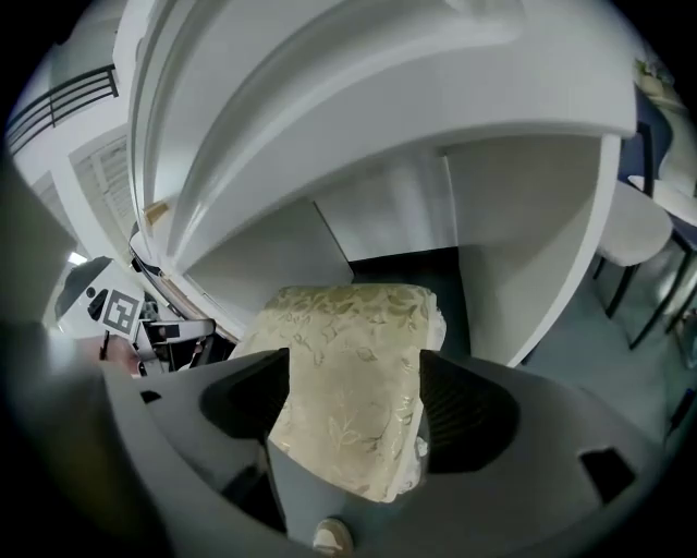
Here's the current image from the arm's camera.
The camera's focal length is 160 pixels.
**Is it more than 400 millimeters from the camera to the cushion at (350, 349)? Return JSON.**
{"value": false}

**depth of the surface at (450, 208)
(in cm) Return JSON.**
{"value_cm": 58.3}

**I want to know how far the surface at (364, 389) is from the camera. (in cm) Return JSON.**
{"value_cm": 14.3}

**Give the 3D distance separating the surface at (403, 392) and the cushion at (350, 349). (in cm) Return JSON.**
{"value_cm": 7.6}

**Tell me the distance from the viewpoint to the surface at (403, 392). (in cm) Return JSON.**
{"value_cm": 13.0}

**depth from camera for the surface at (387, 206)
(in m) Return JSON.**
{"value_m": 0.670}

